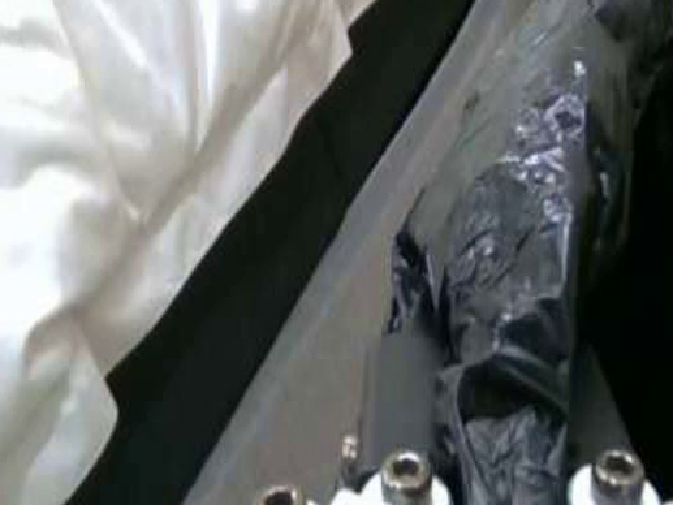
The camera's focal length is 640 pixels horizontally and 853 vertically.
From the camera's viewpoint, the closer of the point at [132, 82] and the point at [227, 275] is the point at [132, 82].
From the camera's viewpoint, the closer of the point at [215, 121] and the point at [499, 477] is the point at [499, 477].
From the camera's viewpoint, the closer of the point at [165, 490] and the point at [457, 462] is the point at [457, 462].
Looking through the camera, the point at [309, 439] is about 56 cm away.
The distance from the point at [499, 477] to the point at [227, 275] is 43 cm.
Taking depth into account, the point at [132, 82] and the point at [309, 439] are 28 cm apart.
Measured in 3D, the distance from the point at [457, 462] to the point at [215, 121] is 38 cm.
